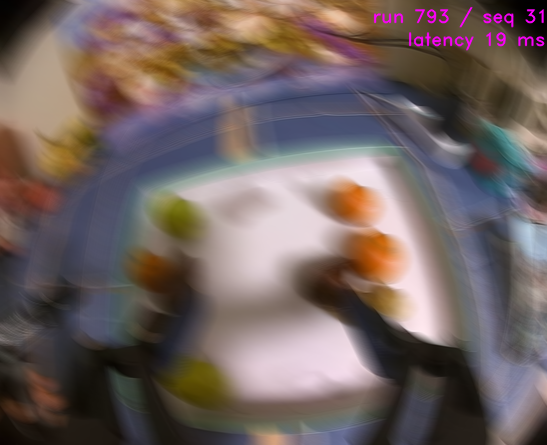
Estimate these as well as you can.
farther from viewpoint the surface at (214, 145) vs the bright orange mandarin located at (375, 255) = surface at (214, 145)
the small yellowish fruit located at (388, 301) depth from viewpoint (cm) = 12.6
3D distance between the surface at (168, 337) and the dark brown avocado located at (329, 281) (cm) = 9.9
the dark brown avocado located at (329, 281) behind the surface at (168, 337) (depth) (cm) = 6.2
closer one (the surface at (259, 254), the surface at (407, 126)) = surface at (259, 254)
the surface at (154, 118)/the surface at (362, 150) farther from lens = surface at (154, 118)
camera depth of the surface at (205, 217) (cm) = 20.5
